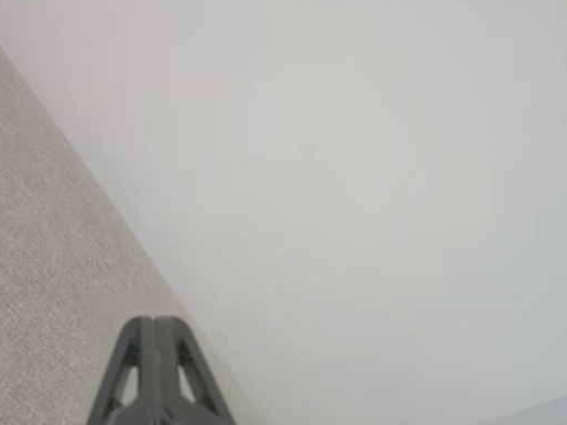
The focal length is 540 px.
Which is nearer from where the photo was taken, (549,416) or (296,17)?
(296,17)

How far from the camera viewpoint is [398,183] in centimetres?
68.2

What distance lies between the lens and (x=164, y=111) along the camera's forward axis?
0.606 meters

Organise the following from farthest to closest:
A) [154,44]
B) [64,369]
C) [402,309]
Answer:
[402,309] > [154,44] > [64,369]

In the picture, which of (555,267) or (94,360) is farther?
(555,267)

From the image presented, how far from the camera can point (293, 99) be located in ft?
2.029

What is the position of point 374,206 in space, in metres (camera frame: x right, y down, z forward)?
(0.105, -0.007, 0.694)

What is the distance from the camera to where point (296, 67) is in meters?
0.602

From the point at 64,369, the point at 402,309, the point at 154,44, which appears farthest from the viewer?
the point at 402,309

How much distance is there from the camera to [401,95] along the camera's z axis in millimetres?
629

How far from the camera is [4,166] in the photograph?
11.71 inches

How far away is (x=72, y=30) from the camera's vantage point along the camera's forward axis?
1.815 ft

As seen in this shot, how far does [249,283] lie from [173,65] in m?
0.298

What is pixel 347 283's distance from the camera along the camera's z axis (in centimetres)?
74.4

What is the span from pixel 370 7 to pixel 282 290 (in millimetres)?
353

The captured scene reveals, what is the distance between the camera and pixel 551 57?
0.620m

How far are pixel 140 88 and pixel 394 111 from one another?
0.277 meters

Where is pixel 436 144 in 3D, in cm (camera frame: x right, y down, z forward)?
(16.4, -7.5, 66.3)

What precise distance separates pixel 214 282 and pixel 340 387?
0.266 m

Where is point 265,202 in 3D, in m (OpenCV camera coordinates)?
(-0.023, -0.014, 0.675)

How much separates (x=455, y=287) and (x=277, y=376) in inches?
10.58

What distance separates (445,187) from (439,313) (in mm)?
188

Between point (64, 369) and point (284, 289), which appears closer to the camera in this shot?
point (64, 369)
